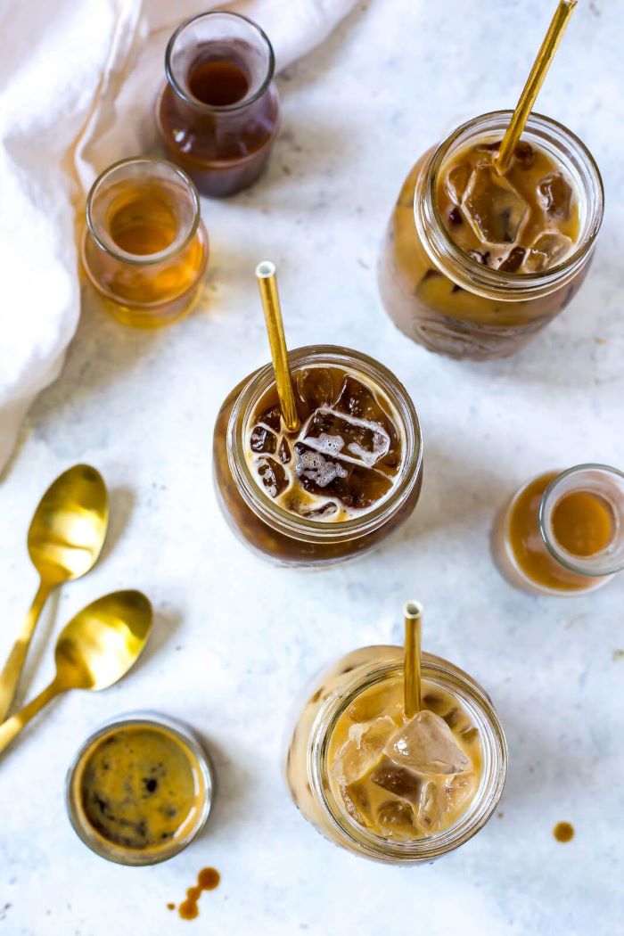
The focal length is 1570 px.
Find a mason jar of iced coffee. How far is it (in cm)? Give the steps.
Pixel: (491, 238)
Edge pixels: (418, 342), (566, 129)
Size in pixels = √((566 − 418)² + (342 − 129)²) = 259 px
Physical size ≈ 9.9 cm
Depth = focal length × physical size ÷ size in pixels = 1570 × 9.9 ÷ 259 = 60.0 cm
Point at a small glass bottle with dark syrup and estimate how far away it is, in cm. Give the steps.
Pixel: (220, 102)
Edge pixels: (218, 12), (220, 195)
Size in pixels = √((220 − 218)² + (195 − 12)²) = 183 px
Physical size ≈ 7.6 cm
Depth = focal length × physical size ÷ size in pixels = 1570 × 7.6 ÷ 183 = 65.2 cm
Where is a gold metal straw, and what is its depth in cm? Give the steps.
Pixel: (278, 340)
Edge pixels: (263, 260), (293, 431)
Size in pixels = √((293 − 263)² + (431 − 260)²) = 174 px
Physical size ≈ 5.8 cm
Depth = focal length × physical size ÷ size in pixels = 1570 × 5.8 ÷ 174 = 52.3 cm
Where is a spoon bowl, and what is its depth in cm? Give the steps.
Pixel: (69, 525)
Edge pixels: (51, 585), (89, 465)
Size in pixels = √((89 − 51)² + (585 − 465)²) = 126 px
Physical size ≈ 5.3 cm
Depth = focal length × physical size ÷ size in pixels = 1570 × 5.3 ÷ 126 = 66.0 cm
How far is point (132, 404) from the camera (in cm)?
67.0
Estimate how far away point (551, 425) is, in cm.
67.4
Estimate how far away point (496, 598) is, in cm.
66.4
